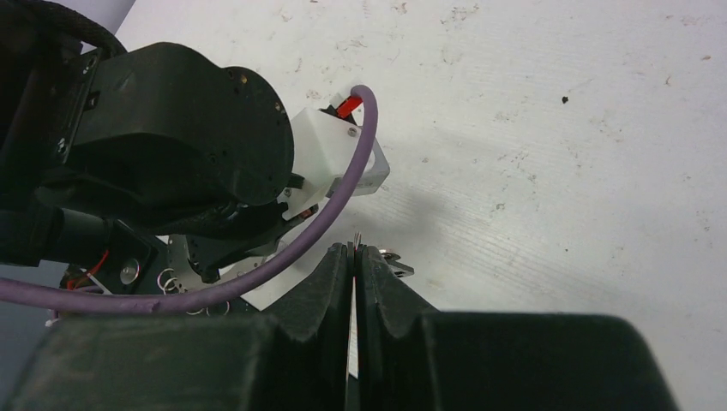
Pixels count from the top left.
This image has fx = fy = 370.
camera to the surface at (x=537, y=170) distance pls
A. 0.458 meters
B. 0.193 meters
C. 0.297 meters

C

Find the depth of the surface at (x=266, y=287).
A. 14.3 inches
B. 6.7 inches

A

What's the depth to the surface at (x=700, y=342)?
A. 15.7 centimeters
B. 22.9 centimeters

B

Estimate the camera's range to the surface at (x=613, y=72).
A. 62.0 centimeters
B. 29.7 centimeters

B

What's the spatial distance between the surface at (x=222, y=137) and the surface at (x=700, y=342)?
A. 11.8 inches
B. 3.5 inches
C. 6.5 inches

A

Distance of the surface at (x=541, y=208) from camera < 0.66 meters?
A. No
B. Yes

B

